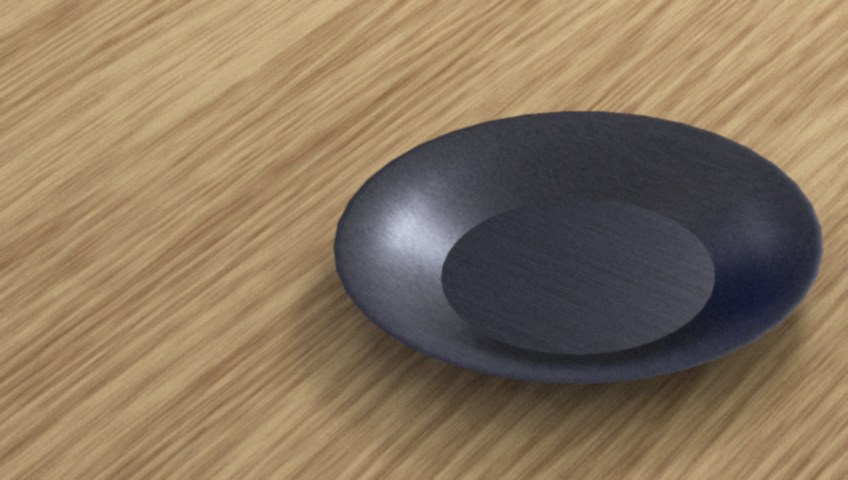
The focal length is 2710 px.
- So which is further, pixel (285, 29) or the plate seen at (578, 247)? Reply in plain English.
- It's pixel (285, 29).
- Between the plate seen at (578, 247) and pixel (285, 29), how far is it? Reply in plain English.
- My estimate is 21.0 cm.
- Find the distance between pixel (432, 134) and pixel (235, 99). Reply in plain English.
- approx 8.5 cm
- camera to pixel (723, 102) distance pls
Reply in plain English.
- 107.4 cm or so.
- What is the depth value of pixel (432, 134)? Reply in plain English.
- Estimated at 106.2 cm.
